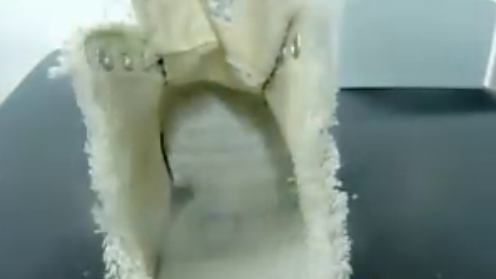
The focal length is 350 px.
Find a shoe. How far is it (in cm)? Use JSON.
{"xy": [206, 97], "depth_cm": 17.3}
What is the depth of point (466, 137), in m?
0.28
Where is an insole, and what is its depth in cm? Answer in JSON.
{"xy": [231, 273], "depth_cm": 12.4}
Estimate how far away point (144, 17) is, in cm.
14.8
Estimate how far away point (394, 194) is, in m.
0.20
